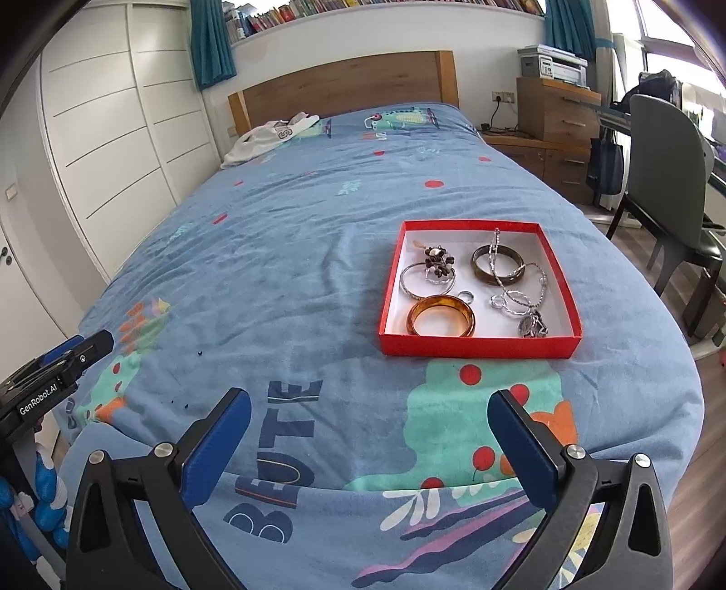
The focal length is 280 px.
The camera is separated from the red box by 270 millimeters.
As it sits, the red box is 31 millimeters tall.
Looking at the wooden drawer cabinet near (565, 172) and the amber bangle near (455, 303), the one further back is the wooden drawer cabinet.
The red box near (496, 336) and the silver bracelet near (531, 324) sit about 40 millimeters from each other.
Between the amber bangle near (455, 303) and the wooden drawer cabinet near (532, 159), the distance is 1633 millimeters.
